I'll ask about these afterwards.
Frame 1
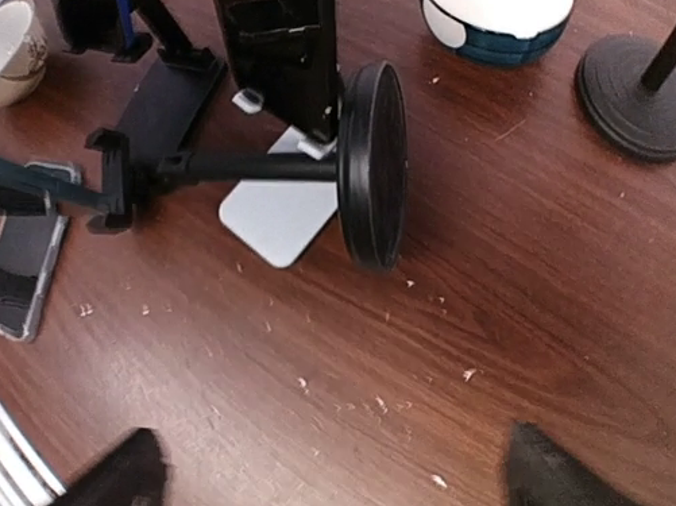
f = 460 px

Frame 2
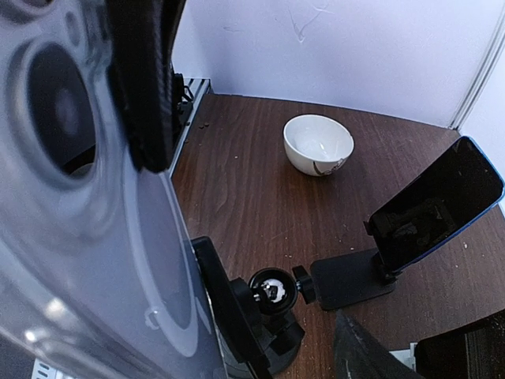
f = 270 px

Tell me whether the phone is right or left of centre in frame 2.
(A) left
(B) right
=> (B) right
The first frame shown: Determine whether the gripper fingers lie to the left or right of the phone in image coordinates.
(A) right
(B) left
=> (A) right
